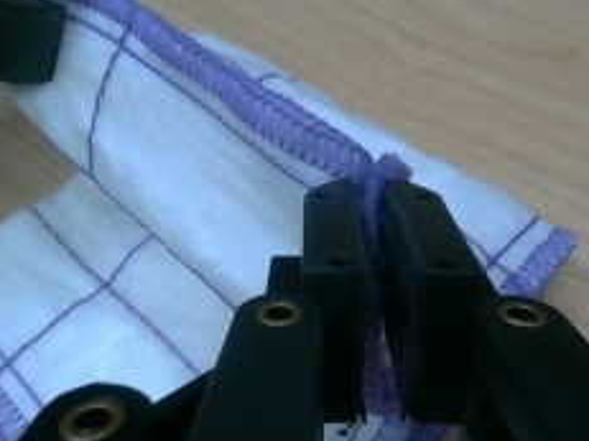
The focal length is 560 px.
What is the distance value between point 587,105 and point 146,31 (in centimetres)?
16.1

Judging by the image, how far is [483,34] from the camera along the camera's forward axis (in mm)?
235

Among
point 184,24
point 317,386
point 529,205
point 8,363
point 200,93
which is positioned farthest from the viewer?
point 184,24

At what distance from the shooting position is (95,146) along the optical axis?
146 mm

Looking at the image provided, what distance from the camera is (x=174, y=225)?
0.11m

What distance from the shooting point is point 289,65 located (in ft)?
0.77

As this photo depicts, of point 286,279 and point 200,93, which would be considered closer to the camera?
point 286,279

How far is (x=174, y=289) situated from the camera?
171mm

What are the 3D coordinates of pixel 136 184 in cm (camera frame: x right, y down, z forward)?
(-3.8, -0.9, 13.5)

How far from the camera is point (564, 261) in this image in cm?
16.2

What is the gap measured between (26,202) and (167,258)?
0.06 meters

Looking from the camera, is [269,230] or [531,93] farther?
[531,93]

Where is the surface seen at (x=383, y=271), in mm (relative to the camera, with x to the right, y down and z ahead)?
(15, 9, 94)

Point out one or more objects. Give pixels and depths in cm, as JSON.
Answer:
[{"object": "cloth", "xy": [90, 281], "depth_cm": 17.3}, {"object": "hem", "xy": [220, 72], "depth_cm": 10.9}]

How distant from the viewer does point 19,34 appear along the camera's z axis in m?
0.13

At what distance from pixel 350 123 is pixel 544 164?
6.9cm

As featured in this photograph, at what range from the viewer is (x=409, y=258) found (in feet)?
0.26

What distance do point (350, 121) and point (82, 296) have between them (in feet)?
0.36
